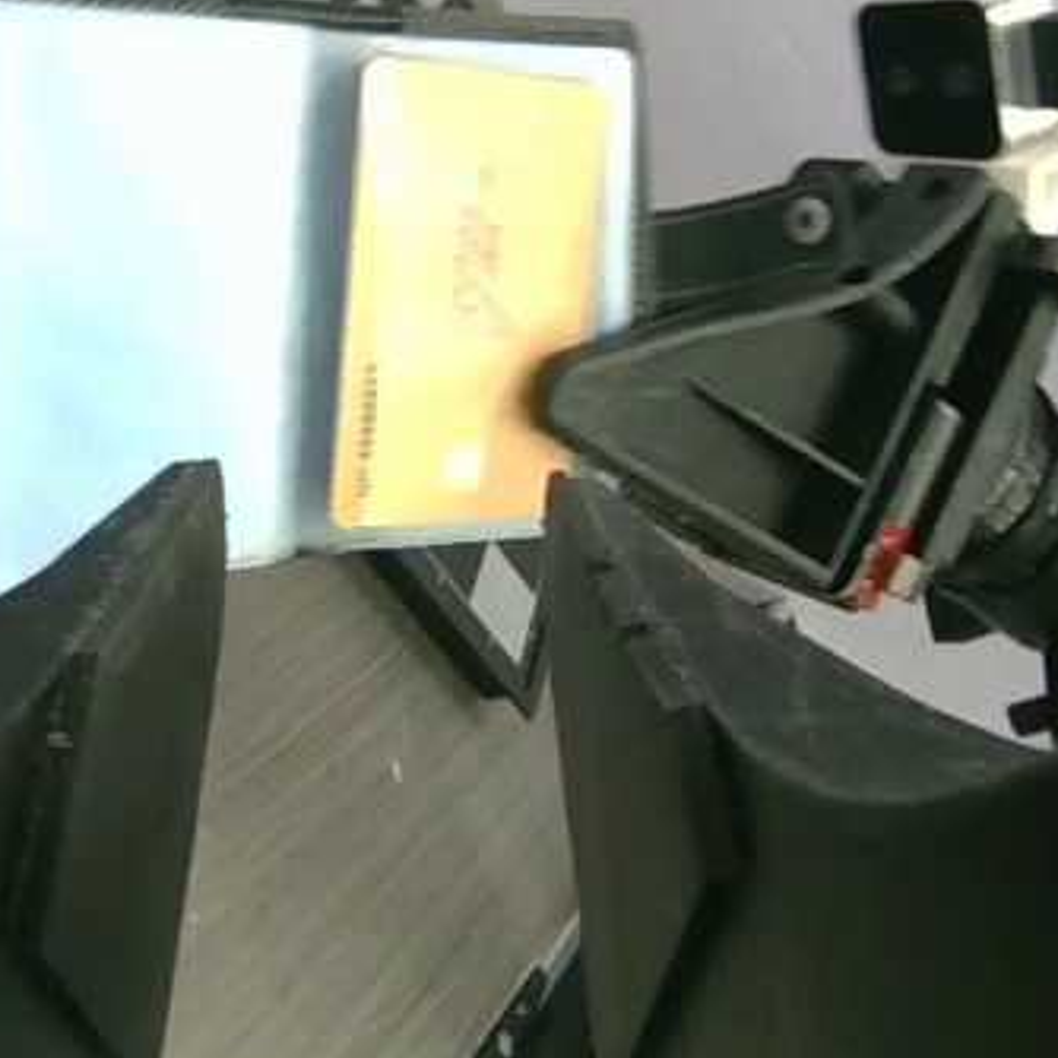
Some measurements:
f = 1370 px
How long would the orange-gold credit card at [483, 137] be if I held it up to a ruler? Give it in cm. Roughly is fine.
The true length of the orange-gold credit card at [483, 137], not its pixel size, is 9 centimeters.
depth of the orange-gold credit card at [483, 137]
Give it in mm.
The range from the camera to the orange-gold credit card at [483, 137] is 254 millimeters.
